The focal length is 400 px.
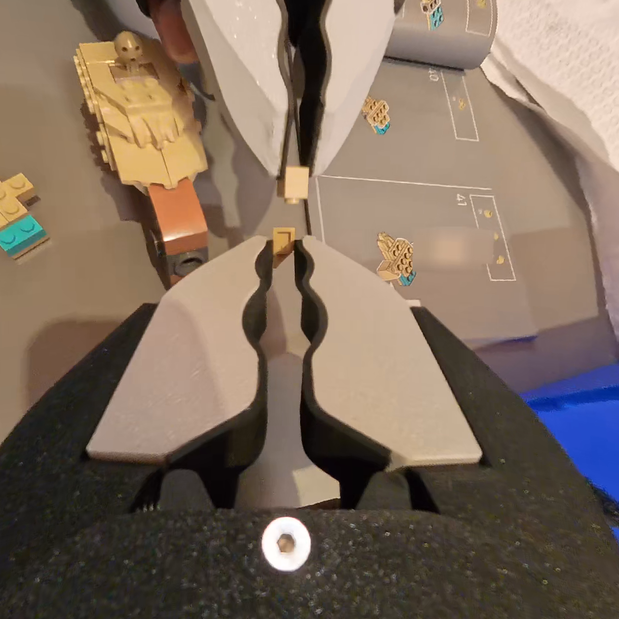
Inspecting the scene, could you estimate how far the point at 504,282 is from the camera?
0.234 metres

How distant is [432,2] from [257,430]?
26.8cm

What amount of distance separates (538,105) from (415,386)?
27.8 cm

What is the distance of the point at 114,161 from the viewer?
139 millimetres

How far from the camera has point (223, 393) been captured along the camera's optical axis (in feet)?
0.244

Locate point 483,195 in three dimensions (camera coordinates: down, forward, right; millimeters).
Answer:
(-72, 246, 106)

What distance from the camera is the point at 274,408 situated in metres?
0.179

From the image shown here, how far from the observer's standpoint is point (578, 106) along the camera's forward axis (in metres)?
0.260

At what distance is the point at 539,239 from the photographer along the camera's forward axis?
0.836ft

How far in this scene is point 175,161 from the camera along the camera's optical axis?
139mm

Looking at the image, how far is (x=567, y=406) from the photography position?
13.1cm

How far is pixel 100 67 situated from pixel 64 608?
16.4 cm

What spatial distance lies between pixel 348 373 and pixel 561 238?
0.799ft

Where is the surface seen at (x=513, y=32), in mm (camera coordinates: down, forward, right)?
(-202, 278, 147)

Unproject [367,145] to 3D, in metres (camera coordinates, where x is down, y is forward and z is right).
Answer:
(-0.097, 0.227, 0.034)

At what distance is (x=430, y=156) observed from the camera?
24.0 centimetres
